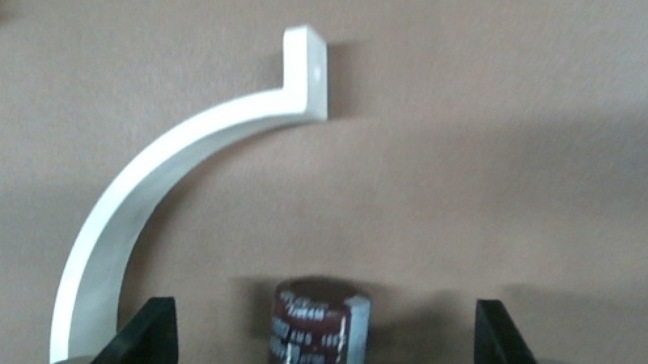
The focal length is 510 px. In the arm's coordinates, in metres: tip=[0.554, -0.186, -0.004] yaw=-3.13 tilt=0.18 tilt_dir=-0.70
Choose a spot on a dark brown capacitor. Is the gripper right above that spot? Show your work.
Dark brown capacitor: at (314, 359)
Going straight down, the gripper lands at: (325, 327)
Offset right in the picture ≈ 0.002 m
Offset up in the picture ≈ 0.000 m
Picture right, in the arm's axes = (cos(yaw), sin(yaw)) = (cos(-3.13), sin(-3.13)) = (-1.000, -0.012)
Picture up, in the arm's axes = (-sin(yaw), cos(yaw)) = (0.012, -1.000)
Move = offset right · picture right + offset up · picture up = 0.002 · (-1.000, -0.012) + 0.000 · (0.012, -1.000) = (-0.002, 0.000) m
Target = tip + move = (0.554, -0.186) + (-0.002, 0.000) = (0.552, -0.186) m
Length of the move = √((-0.002)² + 0.000²) = 0.002 m
Lined up (within 0.02 m)? 0.002 < 0.02, so yes
